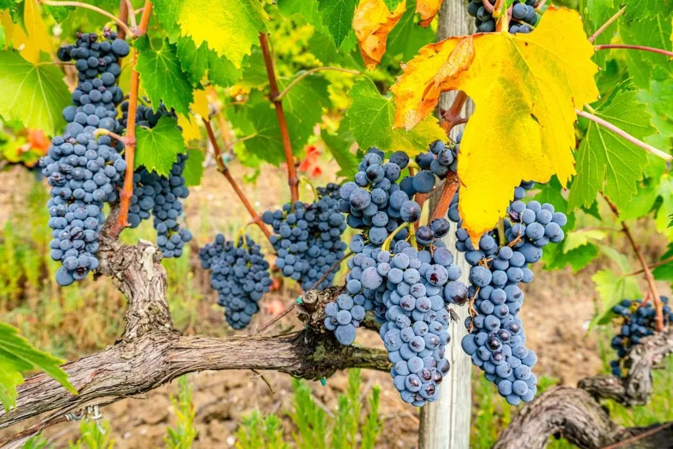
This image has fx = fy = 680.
So how far is the point at [401, 283] from the yellow grape leaf @ [506, 106]? Roughly is fine.
Close to 6 in.
Distance of the green grape leaf @ [612, 151] from the lens? Roughly is fine.
It's 24 in away.
How long would a straight line from the green grape leaf @ [612, 151] to the bunch of grapes @ [84, 156] be? Roughly is fine.
19 in
Is the grape cluster @ [506, 295] less than 30 in away from where the picture was taken?
Yes.
How far away from the viewer does the point at [401, 283] sit? Roughly is fine.
20 in from the camera.
Guess how far the bunch of grapes @ [84, 156] is from the lens. Roughly is fine.
It's 26 in away.
Checking: how far is the yellow grape leaf @ [506, 106] from my camera right now? Roughly is fine.
Depth: 18 in.
